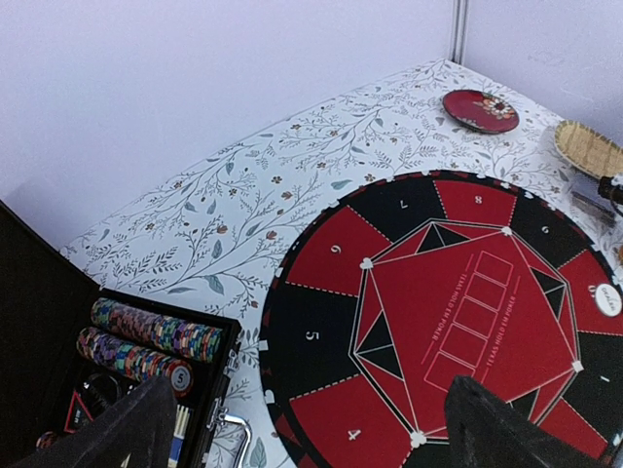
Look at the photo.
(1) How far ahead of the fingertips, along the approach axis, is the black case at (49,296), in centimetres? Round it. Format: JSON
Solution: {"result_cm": 18}
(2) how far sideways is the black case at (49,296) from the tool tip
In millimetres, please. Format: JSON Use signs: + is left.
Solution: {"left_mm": 316}
